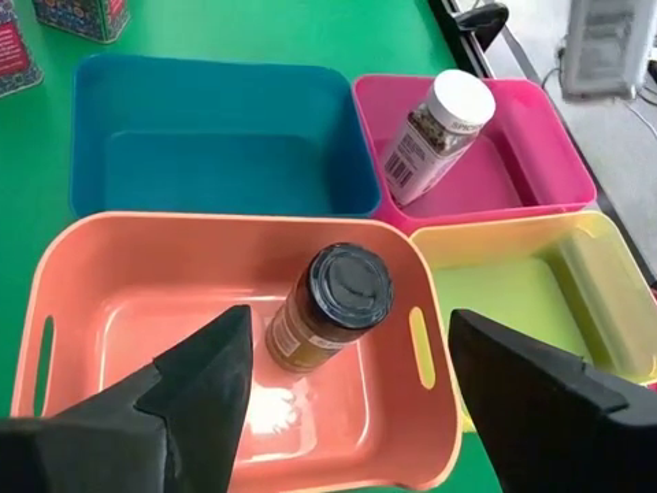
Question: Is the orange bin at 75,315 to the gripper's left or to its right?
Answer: left

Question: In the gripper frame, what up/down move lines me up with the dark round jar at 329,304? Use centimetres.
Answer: 4.1 centimetres down

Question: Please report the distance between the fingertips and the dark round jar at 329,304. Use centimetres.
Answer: 9.8 centimetres

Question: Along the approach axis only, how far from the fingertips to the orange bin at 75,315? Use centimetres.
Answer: 11.8 centimetres

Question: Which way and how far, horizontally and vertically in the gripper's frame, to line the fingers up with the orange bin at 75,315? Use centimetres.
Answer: 14.0 centimetres left, 6.4 centimetres down

